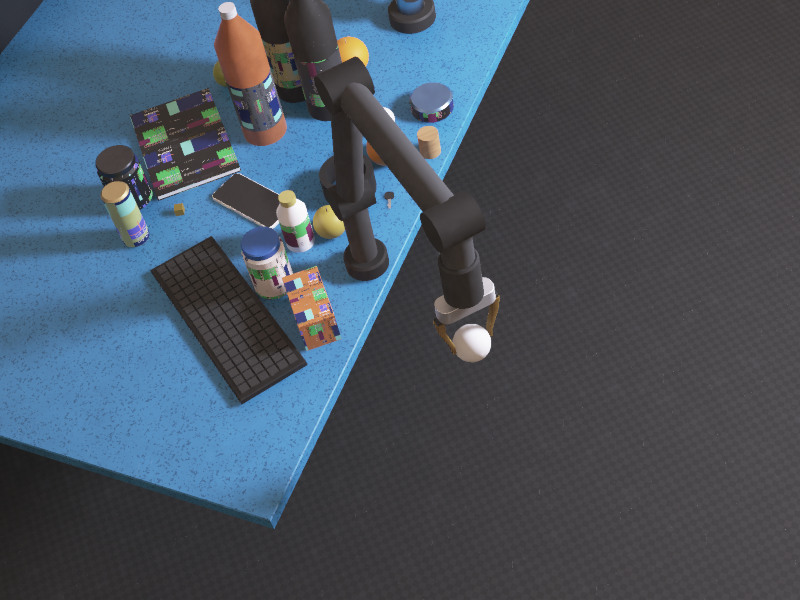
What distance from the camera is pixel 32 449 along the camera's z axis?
80.74 inches

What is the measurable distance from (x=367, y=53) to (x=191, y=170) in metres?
0.430

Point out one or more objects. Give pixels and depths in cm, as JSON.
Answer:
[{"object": "phone", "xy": [249, 200], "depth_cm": 230.0}, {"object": "bottle", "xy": [294, 222], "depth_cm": 215.0}]

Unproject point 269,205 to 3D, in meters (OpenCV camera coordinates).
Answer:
(-0.246, -0.178, 2.285)

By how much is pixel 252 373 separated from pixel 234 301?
16.3 centimetres

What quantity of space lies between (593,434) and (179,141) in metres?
1.111

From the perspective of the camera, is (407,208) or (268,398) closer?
(268,398)

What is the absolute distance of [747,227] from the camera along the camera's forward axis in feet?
9.863

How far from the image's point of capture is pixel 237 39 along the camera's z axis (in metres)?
2.198

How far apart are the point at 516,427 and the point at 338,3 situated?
1022mm

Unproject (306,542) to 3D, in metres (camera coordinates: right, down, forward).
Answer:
(-0.205, 0.531, 2.652)

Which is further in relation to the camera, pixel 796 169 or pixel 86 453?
pixel 796 169

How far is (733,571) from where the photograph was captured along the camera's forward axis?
2.481m

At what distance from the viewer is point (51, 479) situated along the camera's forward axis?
2.840 meters

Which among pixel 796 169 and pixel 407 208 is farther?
pixel 796 169

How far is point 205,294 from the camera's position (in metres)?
2.165

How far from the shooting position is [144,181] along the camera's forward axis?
2.306 metres

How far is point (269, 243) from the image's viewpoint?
2072mm
